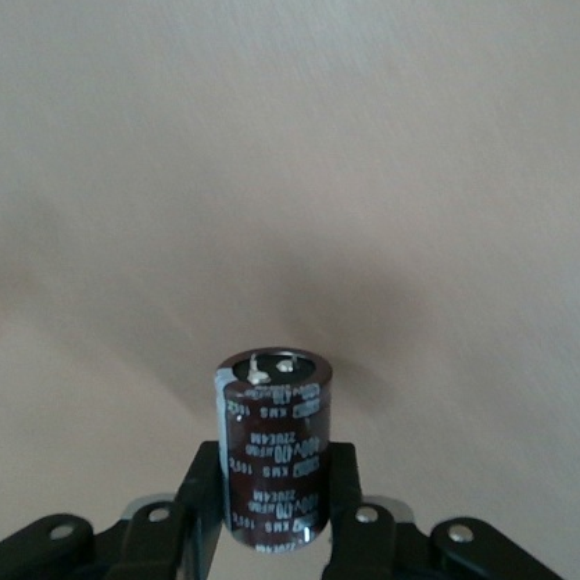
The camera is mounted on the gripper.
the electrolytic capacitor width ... 2.8 centimeters
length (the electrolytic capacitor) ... 5.3 centimeters
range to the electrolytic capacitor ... 13.1 centimeters
